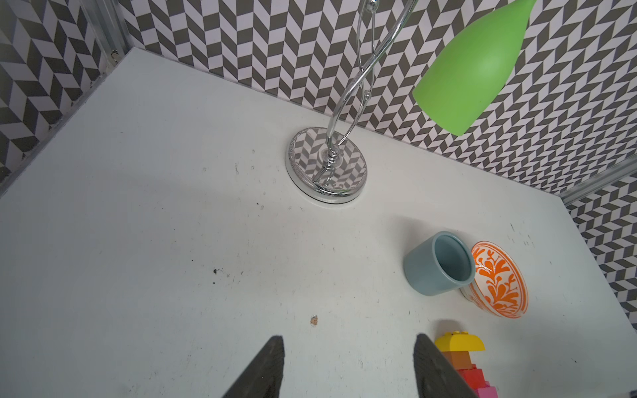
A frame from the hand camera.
<question>Does the orange-patterned bowl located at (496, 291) lie left or right of the jaws?
A. left
B. right</question>
<answer>B</answer>
<question>Does the blue-grey cup appear on the left or right relative to the tool tip?
A. left
B. right</question>
<answer>B</answer>
<question>Along the line the hand is pointing, how far ahead of the fingertips does the orange-patterned bowl lie?
A. 23cm
B. 121cm
C. 40cm
D. 69cm</question>
<answer>A</answer>
<question>How much further along its pointing direction must the tool tip go to reach the level of the blue-grey cup?
A. 7cm
B. 11cm
C. 17cm</question>
<answer>C</answer>
